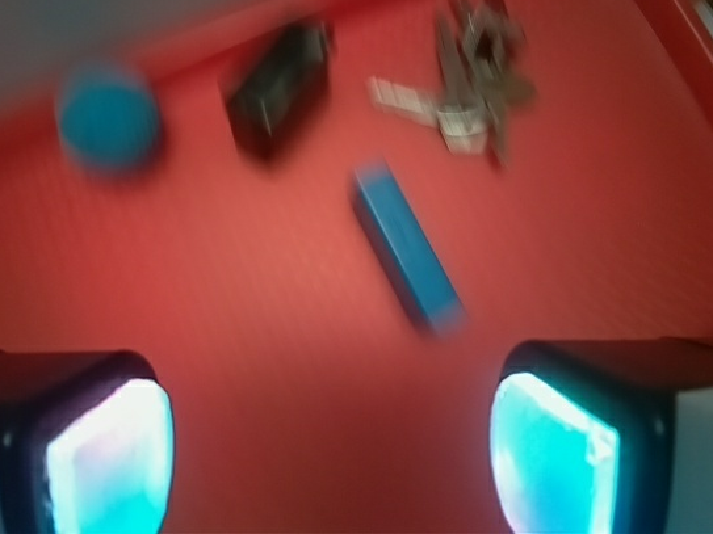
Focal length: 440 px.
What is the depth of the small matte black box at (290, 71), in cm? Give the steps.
Real size ~ 5.7 cm
Endpoints: (236, 142), (326, 27)
Size in pixels = sqrt((326 - 236)**2 + (142 - 27)**2) = 146 px
Distance = focal length * real size / size in pixels = 440 * 5.7 / 146 = 17.2 cm
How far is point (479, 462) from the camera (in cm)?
17.1
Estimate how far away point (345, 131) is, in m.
0.197
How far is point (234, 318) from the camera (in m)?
0.181
